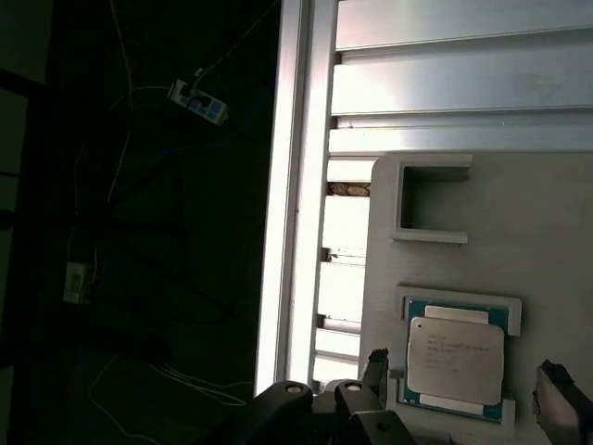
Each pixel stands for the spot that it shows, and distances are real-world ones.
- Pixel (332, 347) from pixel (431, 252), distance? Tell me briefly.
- The estimated distance from pixel (431, 252) to pixel (332, 347) is 2.8 inches.
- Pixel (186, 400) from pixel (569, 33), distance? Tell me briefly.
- The estimated distance from pixel (569, 33) to pixel (186, 400) is 44.8 inches.
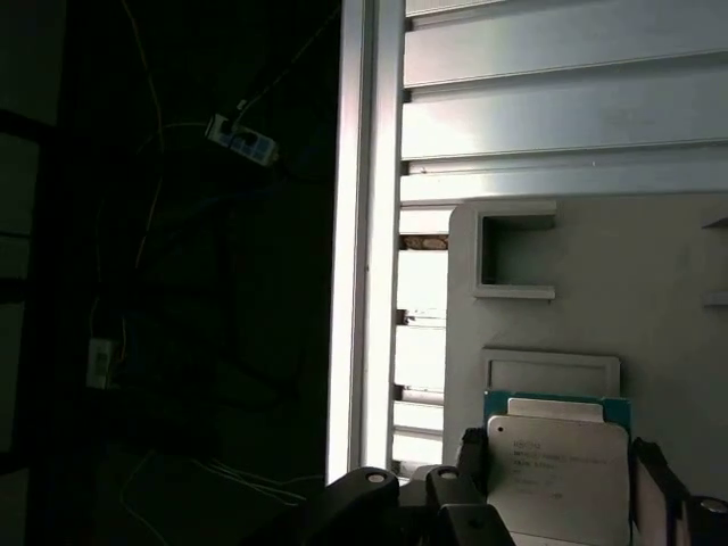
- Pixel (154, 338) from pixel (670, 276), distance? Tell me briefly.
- The estimated distance from pixel (670, 276) to pixel (154, 338) is 54.7 inches.
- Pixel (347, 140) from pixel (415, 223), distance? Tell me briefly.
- The estimated distance from pixel (415, 223) to pixel (347, 140) is 2.0 inches.
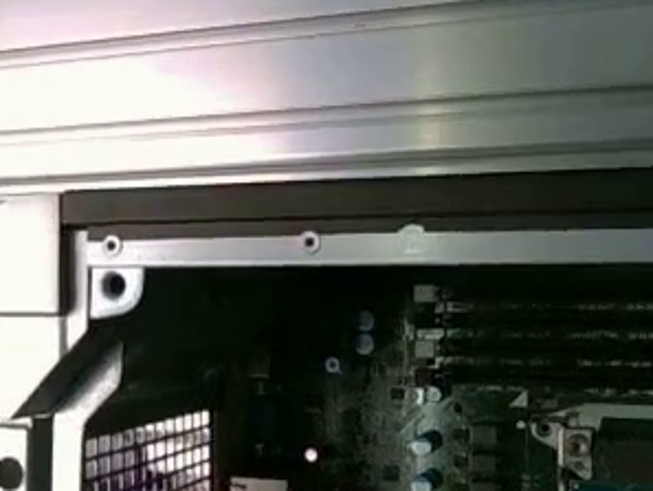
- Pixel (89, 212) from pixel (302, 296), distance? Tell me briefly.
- The estimated distance from pixel (302, 296) to pixel (89, 212) is 5.0 inches.
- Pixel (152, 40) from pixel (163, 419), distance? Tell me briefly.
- The estimated distance from pixel (163, 419) to pixel (152, 40) is 7.5 inches.
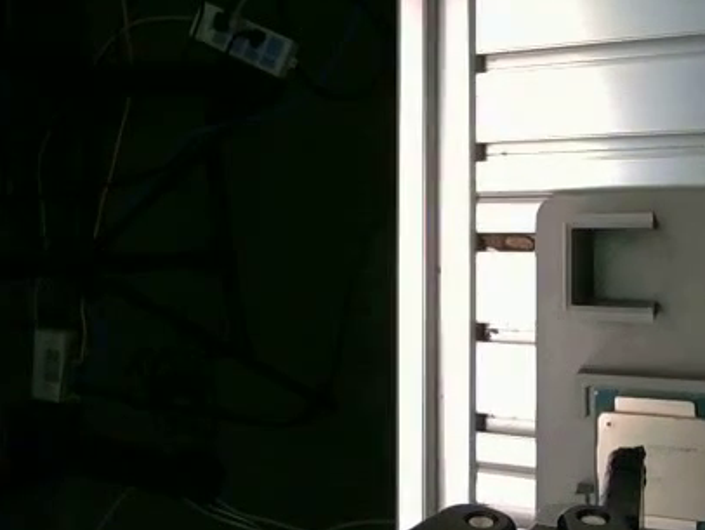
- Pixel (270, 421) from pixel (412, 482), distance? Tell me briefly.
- The estimated distance from pixel (412, 482) to pixel (270, 421) is 38.8 inches.
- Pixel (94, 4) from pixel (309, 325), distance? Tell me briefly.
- The estimated distance from pixel (309, 325) to pixel (94, 4) is 32.3 inches.
